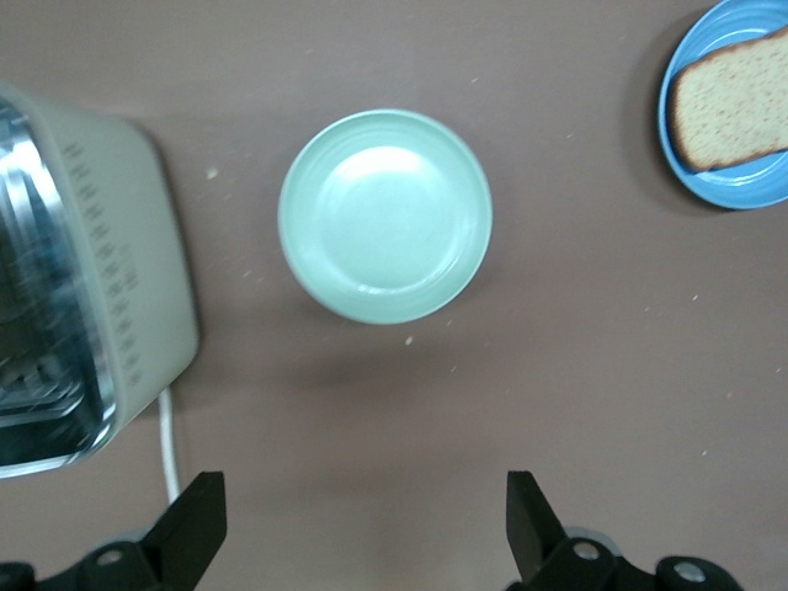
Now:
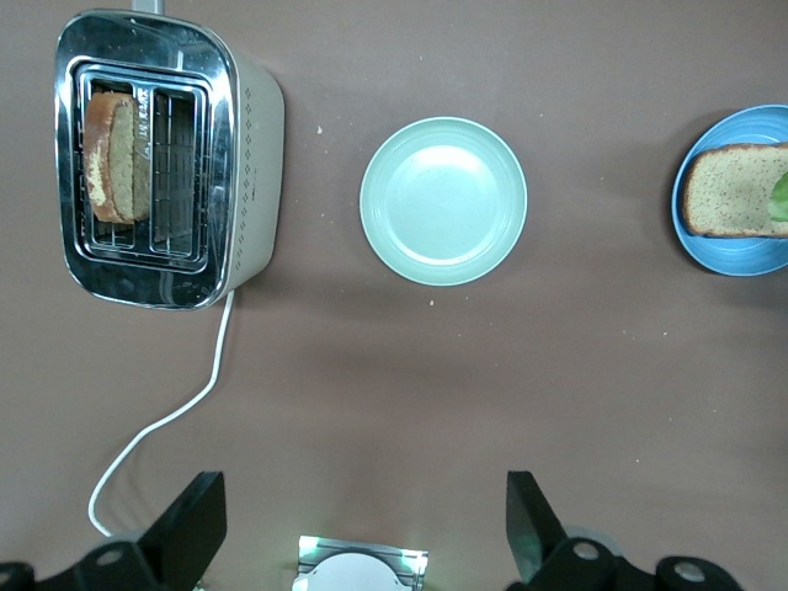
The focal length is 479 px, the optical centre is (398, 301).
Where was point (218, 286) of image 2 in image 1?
[106, 416]
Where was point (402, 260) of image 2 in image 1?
[357, 301]
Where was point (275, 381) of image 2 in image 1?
[250, 484]
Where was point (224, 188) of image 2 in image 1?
[71, 289]
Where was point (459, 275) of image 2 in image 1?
[433, 298]
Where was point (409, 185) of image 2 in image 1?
[339, 208]
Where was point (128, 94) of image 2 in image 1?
out of view
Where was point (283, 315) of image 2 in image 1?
[237, 405]
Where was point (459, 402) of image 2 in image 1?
[477, 446]
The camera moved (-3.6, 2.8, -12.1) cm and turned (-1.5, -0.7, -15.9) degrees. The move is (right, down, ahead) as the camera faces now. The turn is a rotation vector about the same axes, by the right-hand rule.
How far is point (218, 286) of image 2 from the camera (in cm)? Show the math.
In image 1: (106, 416)
Lens distortion: small
Corrected for the turn = (106, 416) rotated by (1.5, 0.7, 15.9) degrees = (97, 320)
Shift in x = 97 - 218 = -121 px
Pixels from centre = 97 - 398 = -301 px
Depth = (focal length × move right - pixels from centre × move ahead) / shift = (479 × (-3.6) - (-301) × (-12.1)) / (-121) = (-1724.4 - 3642.1) / (-121) = -5366.5 / (-121) = 44.4 cm
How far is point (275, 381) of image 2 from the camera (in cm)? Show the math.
In image 1: (250, 484)
Lens distortion: small
Corrected for the turn = (250, 484) rotated by (1.5, 0.7, 15.9) degrees = (215, 423)
Shift in x = 215 - 275 = -60 px
Pixels from centre = 215 - 398 = -183 px
Depth = (focal length × move right - pixels from centre × move ahead) / shift = (479 × (-3.6) - (-183) × (-12.1)) / (-60) = (-1724.4 - 2214.3) / (-60) = -3938.7 / (-60) = 65.6 cm
